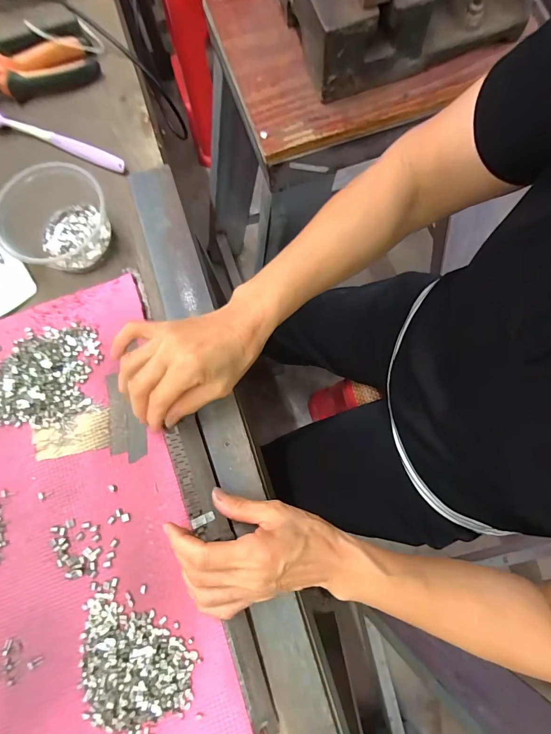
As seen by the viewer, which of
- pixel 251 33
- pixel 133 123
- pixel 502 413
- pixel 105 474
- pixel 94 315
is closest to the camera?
pixel 502 413

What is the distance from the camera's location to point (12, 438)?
34.7 cm

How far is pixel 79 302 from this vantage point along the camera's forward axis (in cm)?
38.1

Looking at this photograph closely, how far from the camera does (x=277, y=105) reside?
490 mm

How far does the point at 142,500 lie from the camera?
1.056 feet

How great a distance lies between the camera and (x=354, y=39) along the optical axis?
42.6 centimetres

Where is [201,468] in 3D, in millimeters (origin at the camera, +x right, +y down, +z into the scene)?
(-68, 97, 322)

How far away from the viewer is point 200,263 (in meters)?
0.392

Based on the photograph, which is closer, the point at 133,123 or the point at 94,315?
the point at 94,315

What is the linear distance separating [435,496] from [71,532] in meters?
0.403

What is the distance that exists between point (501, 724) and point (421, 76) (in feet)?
2.727

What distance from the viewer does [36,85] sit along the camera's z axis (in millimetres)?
457

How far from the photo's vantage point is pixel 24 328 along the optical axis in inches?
14.80

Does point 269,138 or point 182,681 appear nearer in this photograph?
point 182,681

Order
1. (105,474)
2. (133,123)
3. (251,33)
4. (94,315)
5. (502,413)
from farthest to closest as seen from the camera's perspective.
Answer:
(251,33) → (133,123) → (94,315) → (105,474) → (502,413)

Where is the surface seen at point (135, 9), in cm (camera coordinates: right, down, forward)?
(-41.4, -105.5, 117.1)

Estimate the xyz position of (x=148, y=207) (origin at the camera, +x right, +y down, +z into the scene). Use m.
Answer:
(-0.137, -0.170, 0.407)

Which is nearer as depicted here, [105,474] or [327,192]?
[105,474]

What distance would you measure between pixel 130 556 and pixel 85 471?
0.297 ft

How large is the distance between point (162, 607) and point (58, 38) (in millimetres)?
637

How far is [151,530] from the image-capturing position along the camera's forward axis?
1.032 feet

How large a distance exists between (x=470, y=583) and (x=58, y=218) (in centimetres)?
54.6

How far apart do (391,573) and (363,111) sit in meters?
0.535
